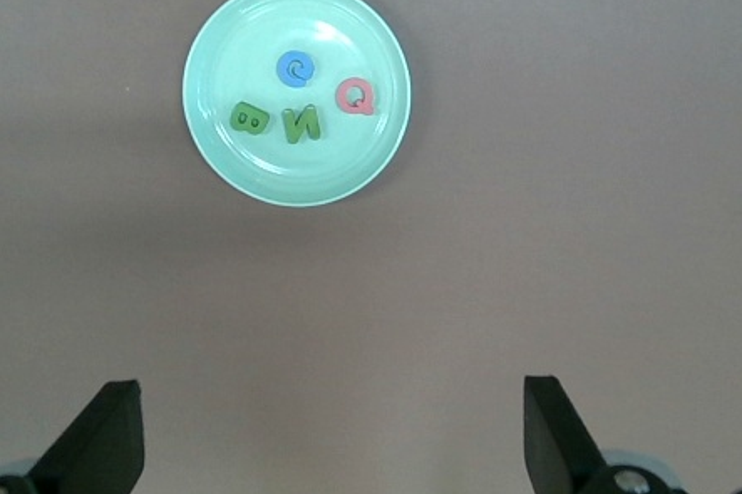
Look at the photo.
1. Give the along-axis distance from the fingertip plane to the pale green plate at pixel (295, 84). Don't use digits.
forty-three centimetres
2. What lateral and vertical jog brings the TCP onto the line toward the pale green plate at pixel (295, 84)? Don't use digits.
left by six centimetres / up by seven centimetres
